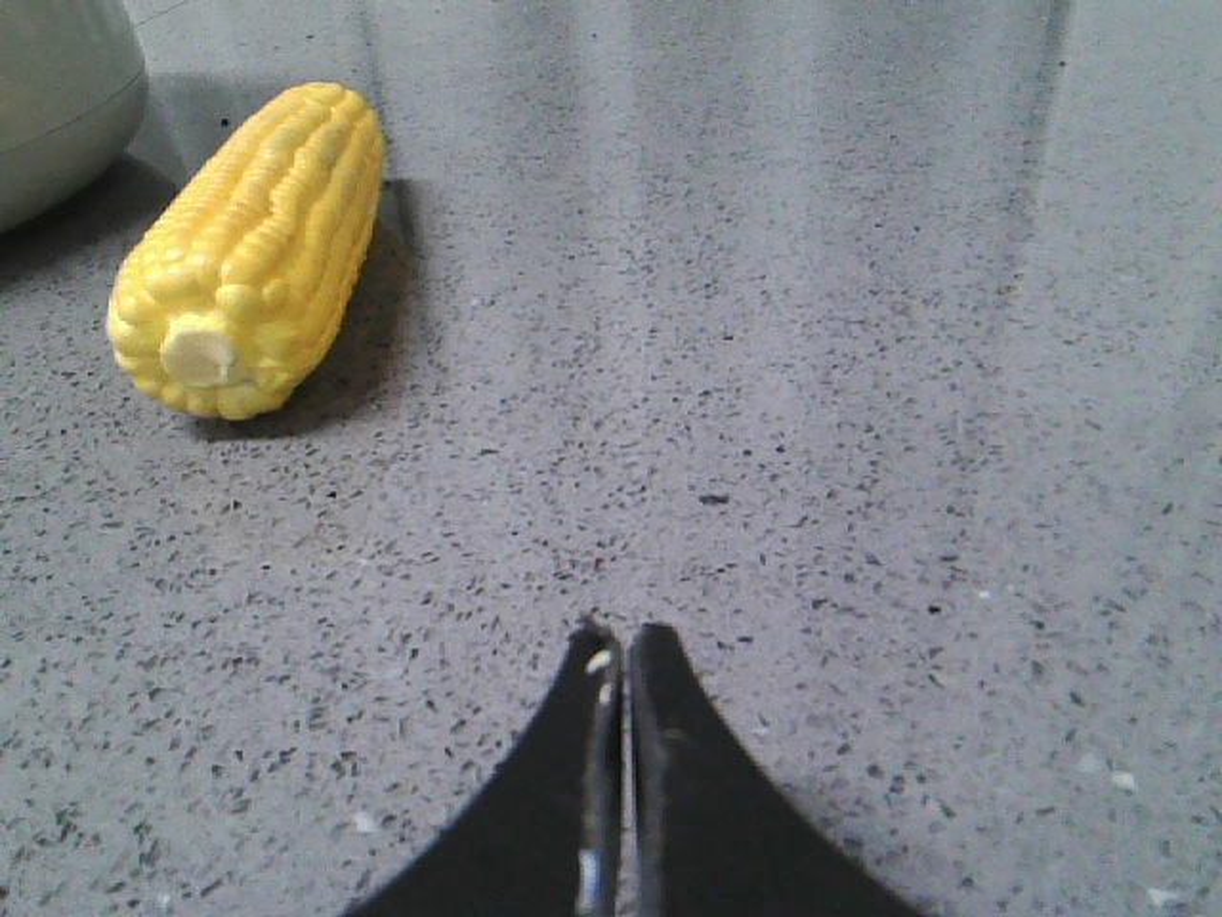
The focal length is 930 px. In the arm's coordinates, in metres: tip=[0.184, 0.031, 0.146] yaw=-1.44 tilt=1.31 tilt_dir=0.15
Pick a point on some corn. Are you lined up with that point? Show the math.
Corn: at (251, 251)
Spot straight below the gripper: (643, 860)
Gap right in the picture ≈ -0.080 m
Gap up in the picture ≈ 0.120 m
Picture right, in the arm's axes = (cos(yaw), sin(yaw)) = (cos(-1.44), sin(-1.44)) = (0.130, -0.991)
Picture up, in the arm's axes = (-sin(yaw), cos(yaw)) = (0.991, 0.130)
Move = gap right × picture right + gap up × picture up = -0.080 × (0.130, -0.991) + 0.120 × (0.991, 0.130) = (0.109, 0.095) m
New position = tip + move = (0.184, 0.031) + (0.109, 0.095) = (0.293, 0.126) m
Distance to move = √(0.109² + 0.095²) = 0.145 m
Lined up (within 0.02 m)? 0.145 ≥ 0.02, so no
